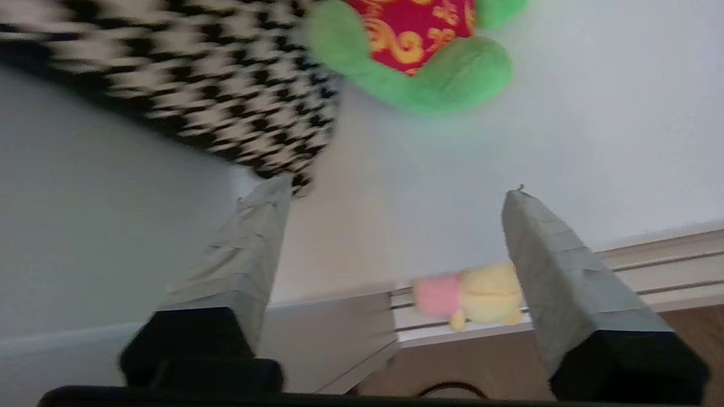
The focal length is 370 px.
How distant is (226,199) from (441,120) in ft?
0.510

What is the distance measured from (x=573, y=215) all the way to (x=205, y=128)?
204mm

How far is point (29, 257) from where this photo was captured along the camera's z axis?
0.450ft

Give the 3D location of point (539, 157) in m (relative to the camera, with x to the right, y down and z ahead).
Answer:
(0.106, -0.030, 0.221)

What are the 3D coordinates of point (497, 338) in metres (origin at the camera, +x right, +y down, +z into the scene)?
(0.251, 0.244, 0.684)

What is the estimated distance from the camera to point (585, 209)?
0.681 ft

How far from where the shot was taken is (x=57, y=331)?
14.5 centimetres

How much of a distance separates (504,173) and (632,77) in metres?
0.090

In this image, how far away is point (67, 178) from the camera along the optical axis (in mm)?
154

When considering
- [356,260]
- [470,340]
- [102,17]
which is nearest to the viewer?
[102,17]

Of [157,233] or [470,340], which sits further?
[470,340]

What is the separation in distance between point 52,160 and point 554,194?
9.76 inches

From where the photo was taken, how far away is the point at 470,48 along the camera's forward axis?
0.189 m

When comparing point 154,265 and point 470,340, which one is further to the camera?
point 470,340

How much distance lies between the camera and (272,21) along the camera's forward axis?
0.177m

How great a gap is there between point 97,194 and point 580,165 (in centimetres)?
25.2

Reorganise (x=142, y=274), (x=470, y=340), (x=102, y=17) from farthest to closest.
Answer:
(x=470, y=340), (x=142, y=274), (x=102, y=17)

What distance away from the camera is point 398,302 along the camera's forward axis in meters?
0.692

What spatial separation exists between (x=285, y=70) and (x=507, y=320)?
0.555 m

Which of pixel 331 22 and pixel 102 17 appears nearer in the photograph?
pixel 102 17

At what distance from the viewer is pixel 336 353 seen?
0.417 m

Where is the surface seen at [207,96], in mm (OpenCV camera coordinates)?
(-71, -51, 169)

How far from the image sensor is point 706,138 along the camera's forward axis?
19.6 centimetres
